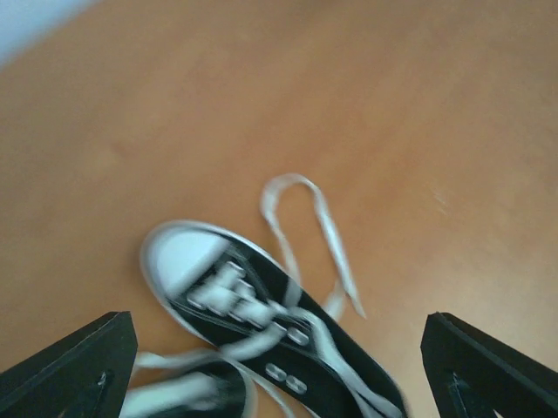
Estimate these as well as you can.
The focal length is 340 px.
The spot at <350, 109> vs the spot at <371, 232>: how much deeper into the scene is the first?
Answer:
0.056 metres
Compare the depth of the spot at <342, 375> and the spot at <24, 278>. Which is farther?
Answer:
the spot at <24, 278>
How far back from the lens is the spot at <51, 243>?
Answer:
0.324 metres
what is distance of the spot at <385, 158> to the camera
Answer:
0.377 metres
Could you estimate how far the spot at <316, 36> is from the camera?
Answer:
0.440 metres
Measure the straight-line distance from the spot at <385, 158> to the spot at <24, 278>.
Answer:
0.379 metres
